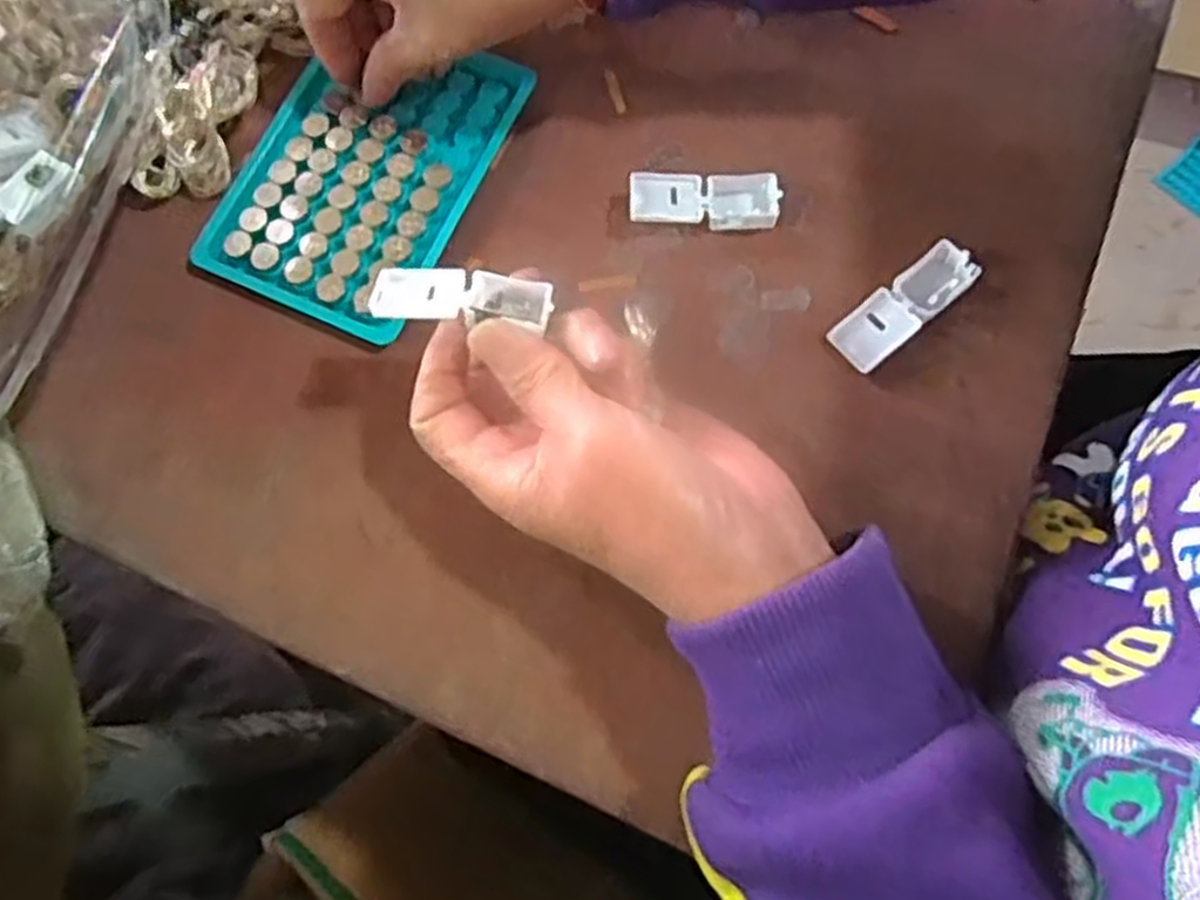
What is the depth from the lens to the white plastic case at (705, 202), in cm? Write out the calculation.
Opposite edges: (627, 200), (781, 203)
True size across the view ≈ 5.9 cm
Size in pixels = √((781 - 627)² + (203 - 200)²) = 154 px
Focal length ≈ 940 px
Distance from the camera = focal length · true size / size in pixels = 940 · 5.9 / 154 = 36.0 cm
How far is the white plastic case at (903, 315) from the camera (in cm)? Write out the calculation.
Opposite edges: (842, 358), (968, 250)
True size across the view ≈ 5.9 cm
Size in pixels = √((968 - 842)² + (358 - 250)²) = 166 px
Distance from the camera = focal length · true size / size in pixels = 940 · 5.9 / 166 = 33.4 cm
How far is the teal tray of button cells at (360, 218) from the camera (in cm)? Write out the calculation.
Opposite edges: (491, 53), (336, 332)
True size across the view ≈ 12.9 cm
Size in pixels = √((491 - 336)² + (332 - 53)²) = 319 px
Distance from the camera = focal length · true size / size in pixels = 940 · 12.9 / 319 = 38.0 cm
